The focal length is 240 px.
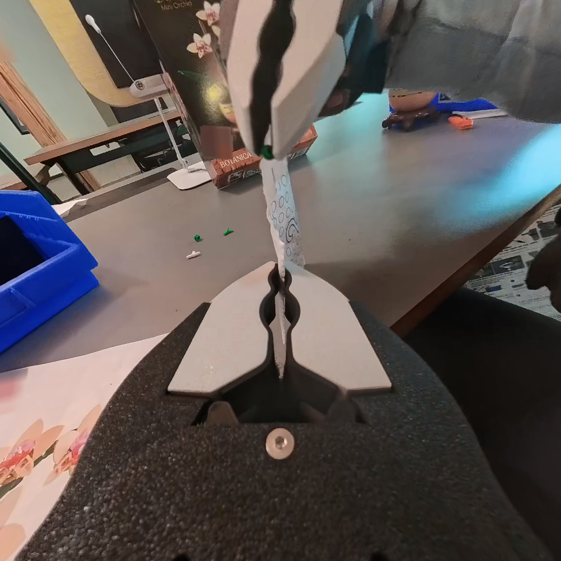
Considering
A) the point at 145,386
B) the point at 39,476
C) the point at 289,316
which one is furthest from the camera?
the point at 39,476

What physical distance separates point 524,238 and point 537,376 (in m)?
0.624

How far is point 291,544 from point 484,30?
29.7cm

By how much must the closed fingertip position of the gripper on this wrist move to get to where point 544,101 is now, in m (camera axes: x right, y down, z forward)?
(0.210, -0.134, 0.043)

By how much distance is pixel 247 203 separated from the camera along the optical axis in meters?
0.350

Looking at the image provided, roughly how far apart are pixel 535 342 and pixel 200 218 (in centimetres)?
40.9

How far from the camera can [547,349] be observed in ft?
0.706

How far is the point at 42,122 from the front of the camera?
1891 millimetres

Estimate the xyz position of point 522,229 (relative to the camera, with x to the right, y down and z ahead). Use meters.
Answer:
(0.220, -0.046, 0.214)

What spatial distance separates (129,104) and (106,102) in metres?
0.031

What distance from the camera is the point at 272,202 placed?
11.9 cm

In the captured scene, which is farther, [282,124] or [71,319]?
[71,319]

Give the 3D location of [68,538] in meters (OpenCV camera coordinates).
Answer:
(-0.035, 0.043, 0.039)

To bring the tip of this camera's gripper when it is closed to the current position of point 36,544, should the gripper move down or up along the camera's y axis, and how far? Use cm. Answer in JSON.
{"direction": "down", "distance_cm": 5.5}

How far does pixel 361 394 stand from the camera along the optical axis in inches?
2.48

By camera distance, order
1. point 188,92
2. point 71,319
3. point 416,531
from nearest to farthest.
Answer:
point 416,531
point 71,319
point 188,92

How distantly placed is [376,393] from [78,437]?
0.588ft

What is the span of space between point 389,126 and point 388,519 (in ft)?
1.874

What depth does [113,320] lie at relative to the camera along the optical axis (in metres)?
0.217

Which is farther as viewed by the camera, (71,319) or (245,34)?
(71,319)

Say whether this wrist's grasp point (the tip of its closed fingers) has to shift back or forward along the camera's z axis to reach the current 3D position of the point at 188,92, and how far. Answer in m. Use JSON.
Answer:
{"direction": "forward", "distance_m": 0.195}

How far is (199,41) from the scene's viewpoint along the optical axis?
0.336 m

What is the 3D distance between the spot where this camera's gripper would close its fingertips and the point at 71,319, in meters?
0.229

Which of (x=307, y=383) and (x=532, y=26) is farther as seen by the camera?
(x=532, y=26)

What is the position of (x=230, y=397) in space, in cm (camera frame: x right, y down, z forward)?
(-1.4, 3.2, 6.5)

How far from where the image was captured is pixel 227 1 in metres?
0.135

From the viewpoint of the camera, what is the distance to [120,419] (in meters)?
0.058
